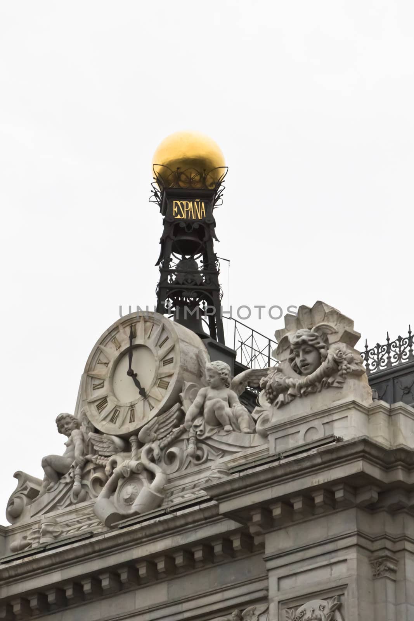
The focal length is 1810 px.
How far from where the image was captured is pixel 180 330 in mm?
35500

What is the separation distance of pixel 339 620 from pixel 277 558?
6.24ft

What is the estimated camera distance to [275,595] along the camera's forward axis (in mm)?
30812

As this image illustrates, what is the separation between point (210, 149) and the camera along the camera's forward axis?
41.2 metres

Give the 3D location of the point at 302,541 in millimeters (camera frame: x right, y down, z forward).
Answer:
(1627, 3954, 30906)

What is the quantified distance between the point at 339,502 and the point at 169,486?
4705 millimetres

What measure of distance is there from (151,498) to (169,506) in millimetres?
671

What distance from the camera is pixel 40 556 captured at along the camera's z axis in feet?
113

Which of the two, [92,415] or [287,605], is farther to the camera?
[92,415]

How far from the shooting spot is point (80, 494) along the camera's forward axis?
35.8 meters

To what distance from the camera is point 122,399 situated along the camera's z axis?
1422 inches

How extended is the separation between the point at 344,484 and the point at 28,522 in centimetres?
866

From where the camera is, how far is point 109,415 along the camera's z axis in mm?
36062

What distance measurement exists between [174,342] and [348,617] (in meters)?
7.80

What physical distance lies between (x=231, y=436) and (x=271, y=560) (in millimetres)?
3305

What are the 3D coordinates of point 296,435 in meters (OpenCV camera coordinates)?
(1.59, 2.22, 32.00)

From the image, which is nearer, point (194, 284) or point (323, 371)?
point (323, 371)

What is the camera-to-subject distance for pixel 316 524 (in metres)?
30.9

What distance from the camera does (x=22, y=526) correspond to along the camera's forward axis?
36.5 meters

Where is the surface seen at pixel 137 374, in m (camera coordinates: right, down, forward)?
(-1.38, 1.28, 35.94)

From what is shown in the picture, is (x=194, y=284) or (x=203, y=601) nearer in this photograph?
(x=203, y=601)
